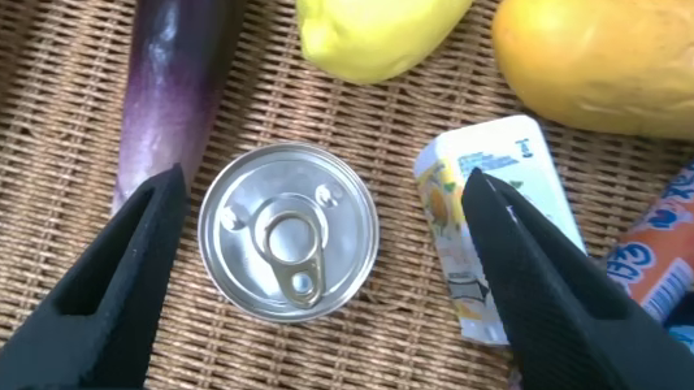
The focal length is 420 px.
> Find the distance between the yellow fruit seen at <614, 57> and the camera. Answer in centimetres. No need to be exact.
16 cm
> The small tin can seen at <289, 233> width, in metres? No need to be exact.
0.06 m
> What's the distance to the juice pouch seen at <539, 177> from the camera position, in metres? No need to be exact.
0.15 m
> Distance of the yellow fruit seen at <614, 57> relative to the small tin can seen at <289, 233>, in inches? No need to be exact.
6 in
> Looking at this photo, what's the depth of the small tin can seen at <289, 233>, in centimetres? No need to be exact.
15 cm
